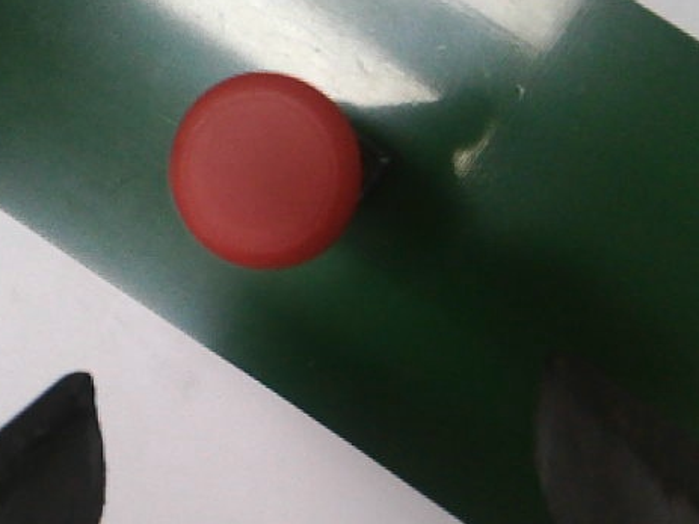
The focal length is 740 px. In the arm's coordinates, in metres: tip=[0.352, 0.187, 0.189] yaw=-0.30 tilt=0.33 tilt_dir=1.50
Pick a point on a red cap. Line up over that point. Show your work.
Red cap: pixel (266, 166)
Spot straight below the gripper: (353, 312)
Gap right in the picture ≈ -0.010 m
Gap up in the picture ≈ 0.041 m
Picture right, in the arm's axes = (cos(yaw), sin(yaw)) = (cos(-0.30), sin(-0.30)) = (0.955, -0.296)
Picture up, in the arm's axes = (-sin(yaw), cos(yaw)) = (0.296, 0.955)
Move = gap right × picture right + gap up × picture up = -0.010 × (0.955, -0.296) + 0.041 × (0.296, 0.955) = (0.003, 0.042) m
Target = tip + move = (0.352, 0.187) + (0.003, 0.042) = (0.355, 0.229) m
Distance to move = √(0.003² + 0.042²) = 0.042 m
Lined up before the move (within 0.02 m)? 0.042 ≥ 0.02, so no
